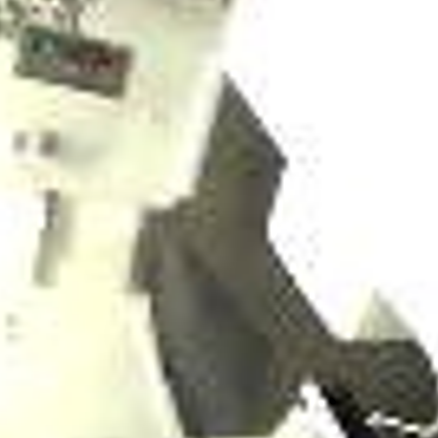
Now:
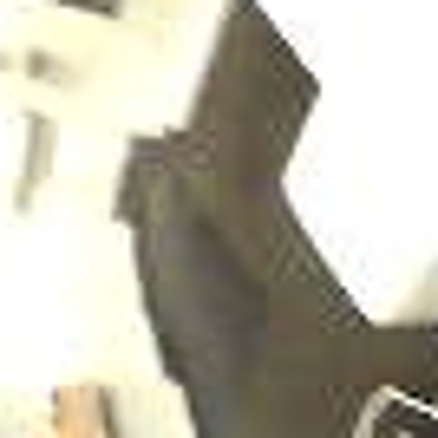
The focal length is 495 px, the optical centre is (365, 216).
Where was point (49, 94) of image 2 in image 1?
[61, 172]
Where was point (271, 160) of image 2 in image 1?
[259, 211]
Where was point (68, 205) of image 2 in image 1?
[86, 277]
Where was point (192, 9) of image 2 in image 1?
[188, 88]
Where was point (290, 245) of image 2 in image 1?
[280, 289]
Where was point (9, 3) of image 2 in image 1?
[21, 87]
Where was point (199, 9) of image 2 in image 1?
[194, 87]
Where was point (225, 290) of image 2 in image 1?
[231, 344]
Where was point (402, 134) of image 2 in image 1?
[313, 154]
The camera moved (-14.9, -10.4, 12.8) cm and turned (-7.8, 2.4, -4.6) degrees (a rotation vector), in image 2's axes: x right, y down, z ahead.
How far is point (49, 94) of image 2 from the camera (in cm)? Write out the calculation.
In image 1: (61, 172)
Lens distortion: too large to triangulate
Depth ≈ 278.4 cm
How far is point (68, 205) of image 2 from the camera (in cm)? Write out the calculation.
In image 1: (86, 277)
Lens distortion: too large to triangulate
Depth ≈ 344.6 cm
